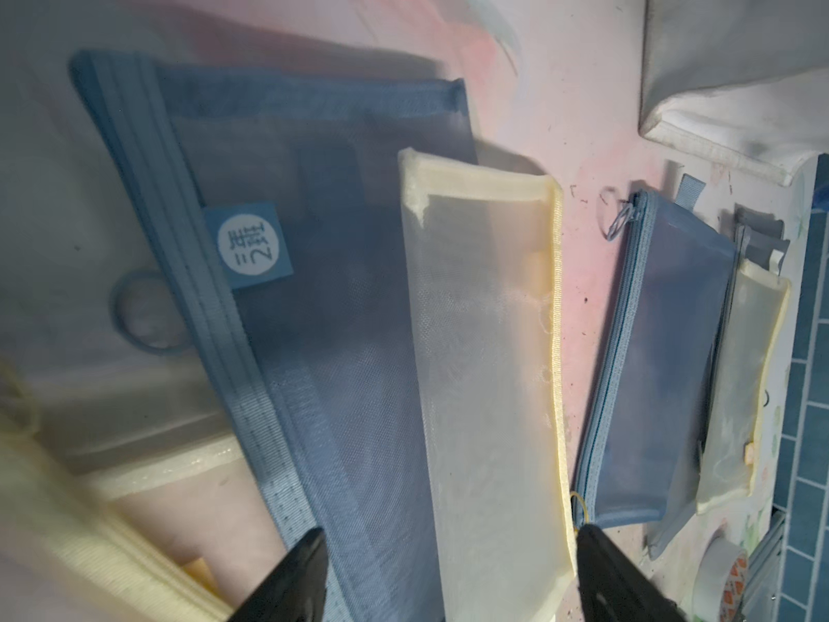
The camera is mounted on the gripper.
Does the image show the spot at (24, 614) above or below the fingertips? The spot at (24, 614) appears below the fingertips in the image.
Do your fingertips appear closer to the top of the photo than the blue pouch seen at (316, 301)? No.
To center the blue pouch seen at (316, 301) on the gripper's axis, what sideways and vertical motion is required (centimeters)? Move the gripper 4.9 centimeters left and 4.1 centimeters up.
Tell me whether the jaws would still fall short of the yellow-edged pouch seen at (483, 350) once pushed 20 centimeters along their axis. No.
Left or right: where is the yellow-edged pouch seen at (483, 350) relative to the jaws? It's right for the yellow-edged pouch seen at (483, 350).
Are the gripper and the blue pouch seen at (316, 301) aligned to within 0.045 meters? No.
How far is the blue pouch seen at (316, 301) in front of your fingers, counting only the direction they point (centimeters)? Around 5.3 centimeters forward.
